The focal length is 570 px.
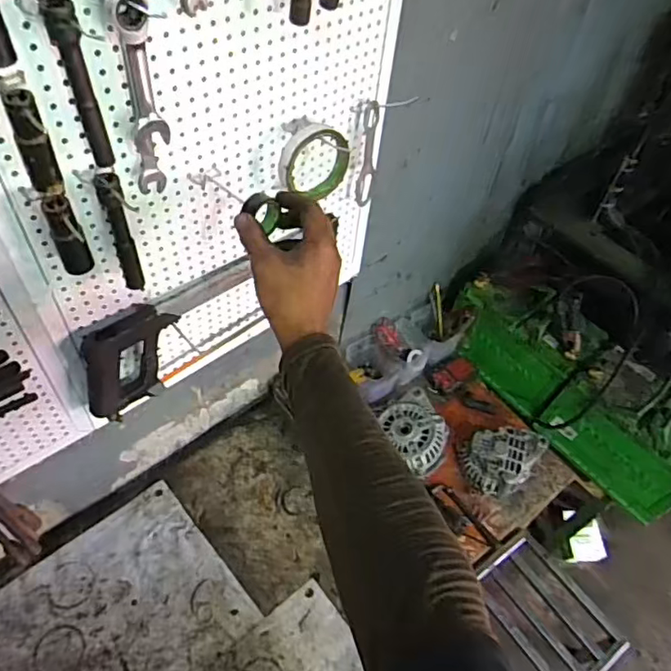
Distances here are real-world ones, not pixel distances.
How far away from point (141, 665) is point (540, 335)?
0.971 metres

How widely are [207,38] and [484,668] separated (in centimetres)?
54.6

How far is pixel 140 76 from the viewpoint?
0.479 meters

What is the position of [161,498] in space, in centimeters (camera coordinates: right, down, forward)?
(-30.6, 28.6, 100.5)

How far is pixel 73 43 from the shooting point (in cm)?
41.7

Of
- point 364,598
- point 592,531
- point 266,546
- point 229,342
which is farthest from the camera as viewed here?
point 592,531

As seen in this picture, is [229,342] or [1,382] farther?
[229,342]

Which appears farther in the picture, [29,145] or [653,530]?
[653,530]

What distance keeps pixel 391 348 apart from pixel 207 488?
498mm

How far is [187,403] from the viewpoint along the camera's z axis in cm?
100.6

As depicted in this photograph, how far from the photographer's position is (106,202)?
20.43 inches

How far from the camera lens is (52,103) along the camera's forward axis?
1.553ft

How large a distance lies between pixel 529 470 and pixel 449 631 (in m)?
0.905

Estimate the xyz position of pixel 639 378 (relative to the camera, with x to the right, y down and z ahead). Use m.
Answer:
(0.634, 0.090, 1.193)

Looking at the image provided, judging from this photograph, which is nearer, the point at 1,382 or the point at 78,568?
the point at 1,382

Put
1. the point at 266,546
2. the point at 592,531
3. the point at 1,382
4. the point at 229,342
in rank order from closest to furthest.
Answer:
the point at 1,382 → the point at 229,342 → the point at 266,546 → the point at 592,531

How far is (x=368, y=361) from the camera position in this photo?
130.0cm

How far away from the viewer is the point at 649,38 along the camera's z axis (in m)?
1.274

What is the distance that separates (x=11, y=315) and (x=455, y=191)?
0.822 metres

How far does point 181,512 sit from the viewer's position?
0.992 metres

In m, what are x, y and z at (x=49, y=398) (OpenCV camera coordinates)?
(-0.350, 0.077, 0.698)

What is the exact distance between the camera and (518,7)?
83.7 cm

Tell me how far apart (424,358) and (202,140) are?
0.810m
